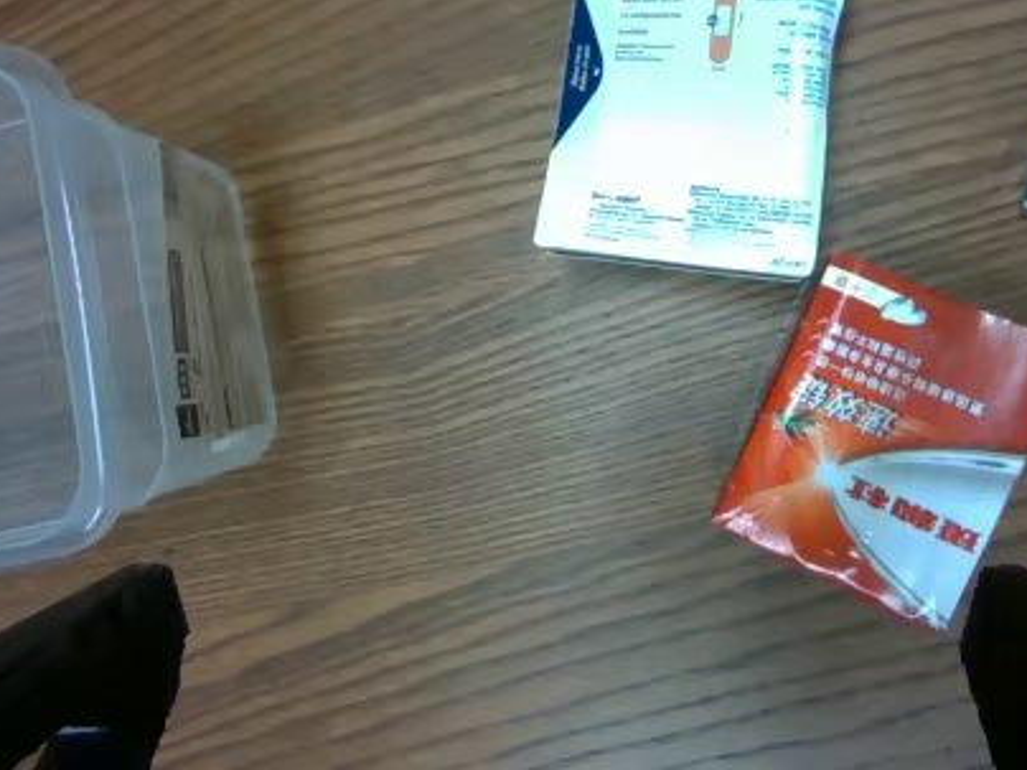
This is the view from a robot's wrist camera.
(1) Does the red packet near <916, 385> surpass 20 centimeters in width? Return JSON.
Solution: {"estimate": false}
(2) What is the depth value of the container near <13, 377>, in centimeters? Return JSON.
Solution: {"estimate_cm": 32.7}
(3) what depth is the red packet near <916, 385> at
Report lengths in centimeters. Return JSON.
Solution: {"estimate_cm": 22.9}
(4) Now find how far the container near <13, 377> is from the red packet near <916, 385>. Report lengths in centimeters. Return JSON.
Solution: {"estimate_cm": 33.3}
